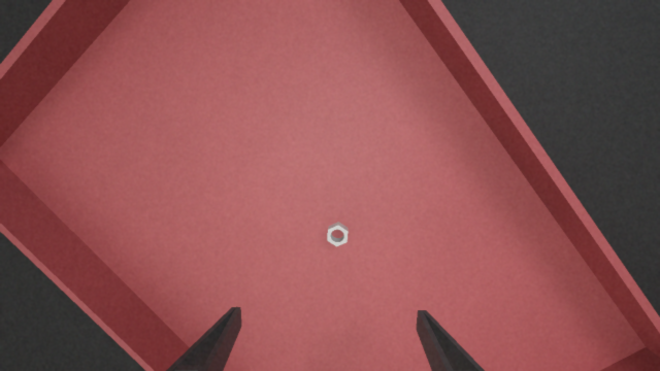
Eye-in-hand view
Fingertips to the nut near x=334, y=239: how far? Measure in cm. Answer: My estimate: 4.3 cm.
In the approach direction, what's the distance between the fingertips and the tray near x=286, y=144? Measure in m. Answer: 0.045 m ahead.
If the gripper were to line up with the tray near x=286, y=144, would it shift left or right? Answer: Left, I think.
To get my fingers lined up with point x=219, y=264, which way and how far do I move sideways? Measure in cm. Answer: Should be 5.8 cm to the left.
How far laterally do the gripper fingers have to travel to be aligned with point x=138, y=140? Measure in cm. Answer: Looks like 9.3 cm to the left.
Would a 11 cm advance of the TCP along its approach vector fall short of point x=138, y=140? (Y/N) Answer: N.
